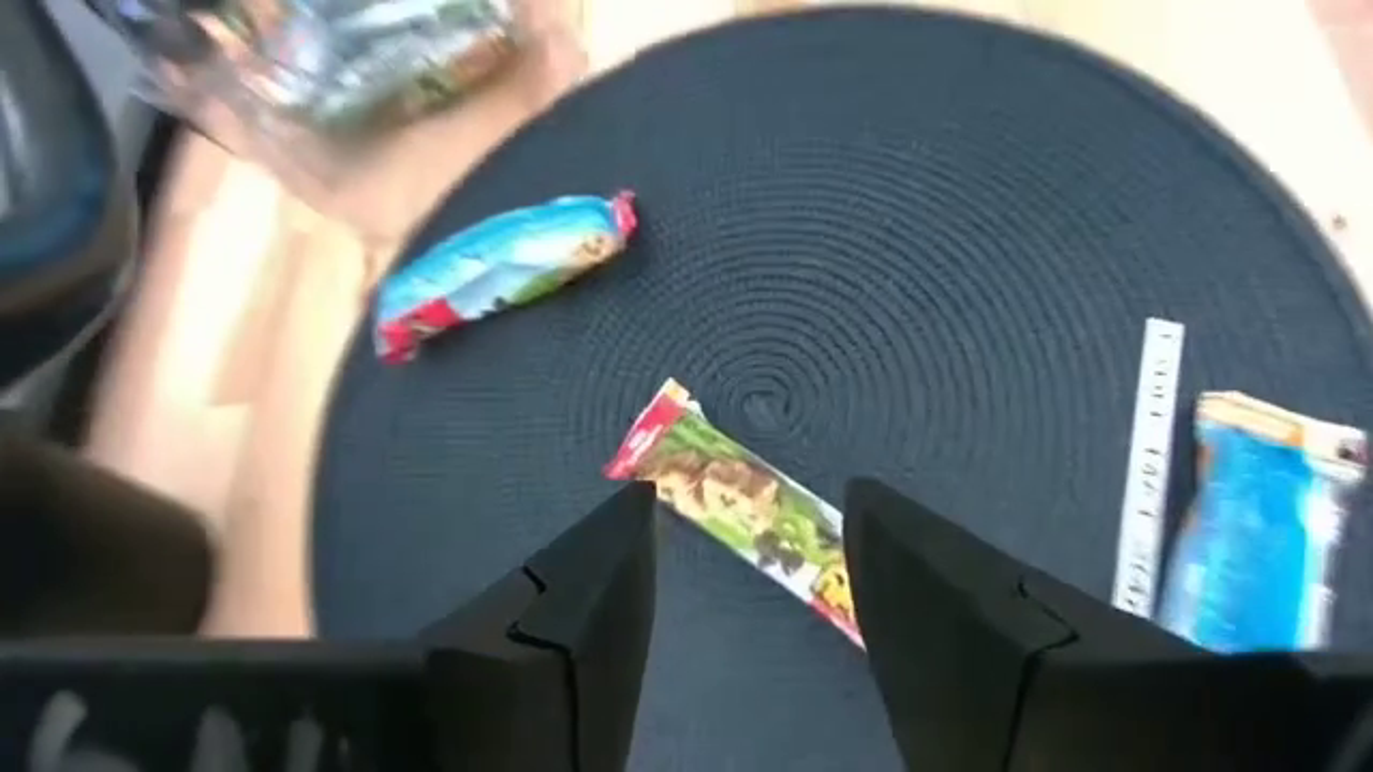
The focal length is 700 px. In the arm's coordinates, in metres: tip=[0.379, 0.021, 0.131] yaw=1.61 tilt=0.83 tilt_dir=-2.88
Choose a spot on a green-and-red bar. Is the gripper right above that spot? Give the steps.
Green-and-red bar: pixel (739, 505)
Going straight down, the gripper lands at: (820, 625)
Gap right in the image: about -0.021 m
Gap up in the image: about 0.036 m
Image right, in the arm's axes = (cos(yaw), sin(yaw)) = (cos(1.61), sin(1.61)) = (-0.039, 0.999)
Image up, in the arm's axes = (-sin(yaw), cos(yaw)) = (-0.999, -0.039)
Move = gap right * image right + gap up * image up = -0.021 * (-0.039, 0.999) + 0.036 * (-0.999, -0.039) = (-0.035, -0.022) m
New position = tip + move = (0.379, 0.021) + (-0.035, -0.022) = (0.344, -0.001) m
Length of the move = sqrt((-0.035)^2 + (-0.022)^2) = 0.041 m
Lined up (within 0.02 m)? 0.041 >= 0.02, so no
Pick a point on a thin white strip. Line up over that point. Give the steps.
Thin white strip: pixel (1153, 464)
Going straight down, the gripper lands at: (820, 625)
Gap right in the image: about 0.108 m
Gap up in the image: about 0.044 m
Image right, in the arm's axes = (cos(yaw), sin(yaw)) = (cos(1.61), sin(1.61)) = (-0.039, 0.999)
Image up, in the arm's axes = (-sin(yaw), cos(yaw)) = (-0.999, -0.039)
Move = gap right * image right + gap up * image up = 0.108 * (-0.039, 0.999) + 0.044 * (-0.999, -0.039) = (-0.048, 0.106) m
New position = tip + move = (0.379, 0.021) + (-0.048, 0.106) = (0.331, 0.127) m
Length of the move = sqrt((-0.048)^2 + 0.106^2) = 0.116 m
Already lined up (within 0.02 m)? 0.116 >= 0.02, so no
